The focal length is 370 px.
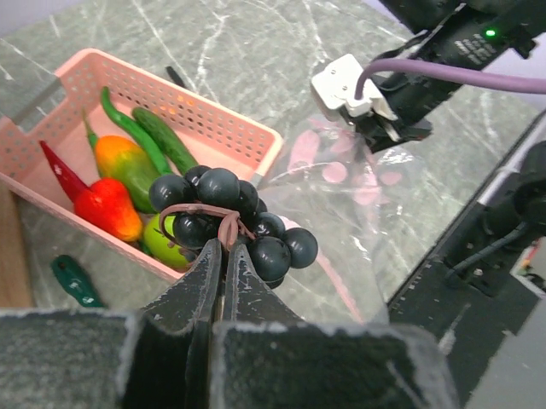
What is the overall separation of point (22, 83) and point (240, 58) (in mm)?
342

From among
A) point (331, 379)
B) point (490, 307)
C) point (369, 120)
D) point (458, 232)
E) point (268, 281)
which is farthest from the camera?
point (458, 232)

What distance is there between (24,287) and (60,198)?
0.119 metres

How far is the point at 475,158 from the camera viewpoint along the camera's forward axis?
1.888 ft

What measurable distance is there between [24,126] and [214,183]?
0.404 meters

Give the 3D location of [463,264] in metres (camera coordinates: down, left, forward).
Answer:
(0.074, -0.232, 0.467)

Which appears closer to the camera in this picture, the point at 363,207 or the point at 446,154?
the point at 363,207

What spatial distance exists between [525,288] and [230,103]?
468 mm

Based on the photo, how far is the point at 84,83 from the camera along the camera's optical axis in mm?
480

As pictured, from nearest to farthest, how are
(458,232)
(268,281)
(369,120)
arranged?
(268,281) < (369,120) < (458,232)

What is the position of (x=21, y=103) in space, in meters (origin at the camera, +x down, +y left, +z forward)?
(-0.120, 0.298, 0.413)

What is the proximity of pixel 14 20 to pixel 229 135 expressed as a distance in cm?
43.9

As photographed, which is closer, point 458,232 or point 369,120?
point 369,120

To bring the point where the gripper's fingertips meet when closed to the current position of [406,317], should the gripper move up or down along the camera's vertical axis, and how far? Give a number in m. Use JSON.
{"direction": "down", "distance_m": 0.114}

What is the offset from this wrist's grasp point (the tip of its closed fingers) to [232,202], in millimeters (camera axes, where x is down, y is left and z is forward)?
(-19, 0, 3)

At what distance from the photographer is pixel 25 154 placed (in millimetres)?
438

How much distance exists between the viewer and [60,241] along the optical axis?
0.425 m

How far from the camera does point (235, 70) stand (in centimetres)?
60.0

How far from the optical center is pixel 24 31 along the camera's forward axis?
58.2 cm

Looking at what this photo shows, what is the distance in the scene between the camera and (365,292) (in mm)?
451

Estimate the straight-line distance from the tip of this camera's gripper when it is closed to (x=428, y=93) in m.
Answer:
0.293

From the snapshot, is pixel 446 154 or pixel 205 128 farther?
pixel 446 154

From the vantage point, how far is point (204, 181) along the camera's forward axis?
14.7 centimetres

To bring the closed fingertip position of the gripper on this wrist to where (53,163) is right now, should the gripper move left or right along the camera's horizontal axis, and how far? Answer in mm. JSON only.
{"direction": "left", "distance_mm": 250}

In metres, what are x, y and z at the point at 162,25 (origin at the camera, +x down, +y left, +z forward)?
(-0.313, 0.194, 0.630)

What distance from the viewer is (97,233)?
35.2cm

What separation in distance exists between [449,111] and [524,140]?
0.122 m
